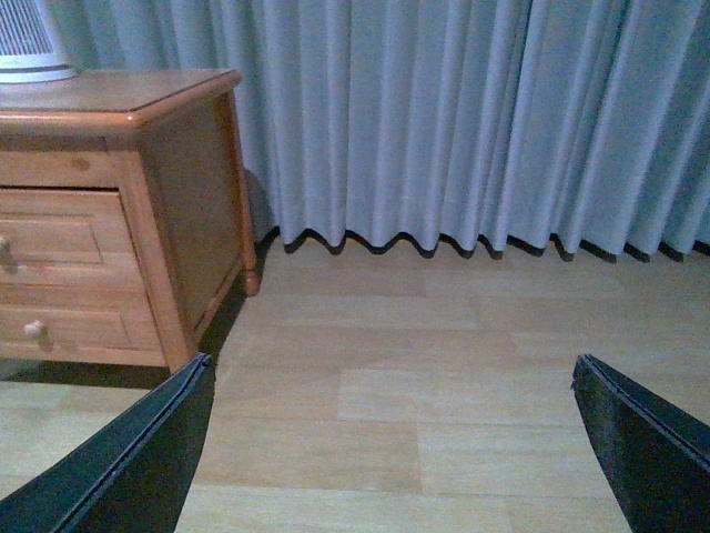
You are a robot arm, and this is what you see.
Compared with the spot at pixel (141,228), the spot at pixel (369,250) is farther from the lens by 69 cm.
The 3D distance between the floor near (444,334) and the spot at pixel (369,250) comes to 40 cm.
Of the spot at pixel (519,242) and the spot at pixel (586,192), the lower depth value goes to the spot at pixel (586,192).
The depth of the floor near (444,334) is 96 cm.
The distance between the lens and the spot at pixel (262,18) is 94 cm.
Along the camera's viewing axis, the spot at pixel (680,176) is 102 cm out.
